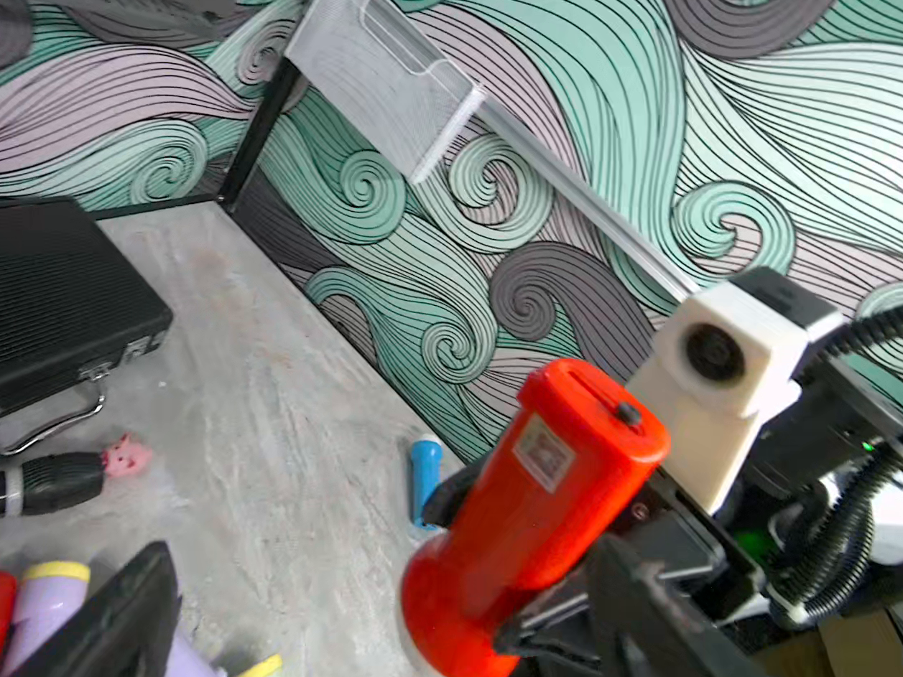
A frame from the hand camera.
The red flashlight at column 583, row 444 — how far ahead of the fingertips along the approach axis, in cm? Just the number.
3.3
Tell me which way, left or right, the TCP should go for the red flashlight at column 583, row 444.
right
